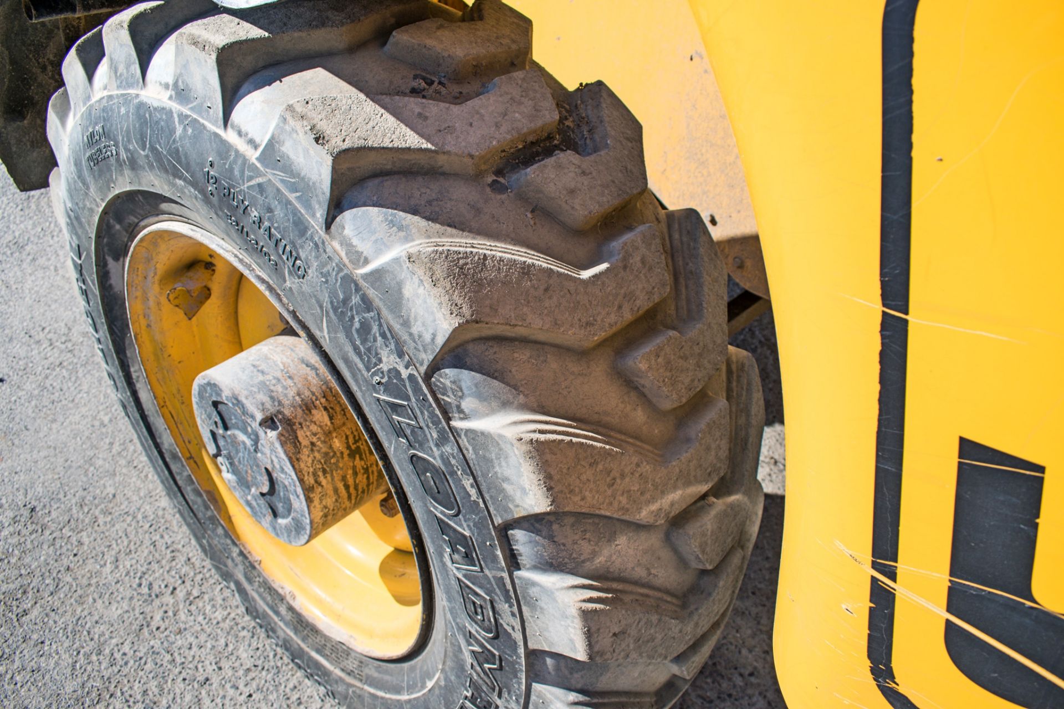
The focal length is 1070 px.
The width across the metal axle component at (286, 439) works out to 17.5 cm.
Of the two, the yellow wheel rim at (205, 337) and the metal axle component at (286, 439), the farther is the yellow wheel rim.
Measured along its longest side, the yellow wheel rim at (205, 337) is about 51.0 cm.
